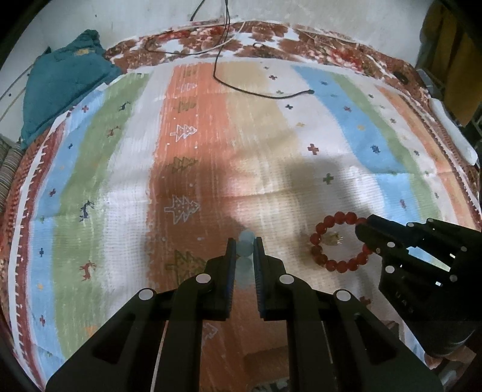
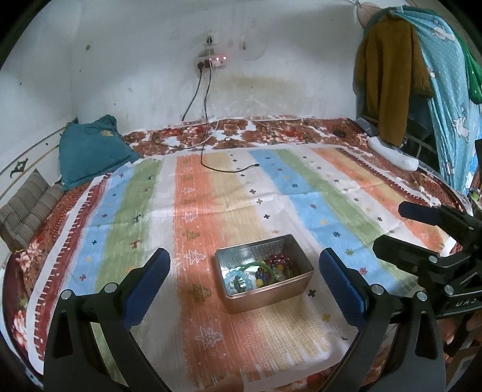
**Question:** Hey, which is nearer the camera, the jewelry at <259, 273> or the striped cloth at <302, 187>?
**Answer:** the jewelry

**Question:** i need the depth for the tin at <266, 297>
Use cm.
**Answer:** 25.1 centimeters

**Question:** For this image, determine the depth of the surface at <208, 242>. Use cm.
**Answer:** 38.5 centimeters

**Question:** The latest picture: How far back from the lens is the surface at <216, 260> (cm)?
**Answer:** 27.8 centimeters

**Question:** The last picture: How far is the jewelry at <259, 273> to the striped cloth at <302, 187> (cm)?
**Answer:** 34.3 centimeters

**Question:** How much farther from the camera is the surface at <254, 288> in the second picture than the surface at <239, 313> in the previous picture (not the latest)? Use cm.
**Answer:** 14.2 centimeters

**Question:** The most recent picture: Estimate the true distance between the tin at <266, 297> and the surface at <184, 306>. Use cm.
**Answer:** 13.3 centimeters

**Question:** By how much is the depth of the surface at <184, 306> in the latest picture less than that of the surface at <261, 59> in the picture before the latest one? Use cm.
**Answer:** 16.2 centimeters

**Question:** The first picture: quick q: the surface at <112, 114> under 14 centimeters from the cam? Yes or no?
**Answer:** no

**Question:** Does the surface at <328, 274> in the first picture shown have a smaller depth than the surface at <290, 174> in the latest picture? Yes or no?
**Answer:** yes

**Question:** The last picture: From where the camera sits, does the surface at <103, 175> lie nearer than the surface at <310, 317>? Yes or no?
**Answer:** no

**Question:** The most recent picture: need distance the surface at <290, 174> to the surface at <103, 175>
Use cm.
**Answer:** 75.1 centimeters

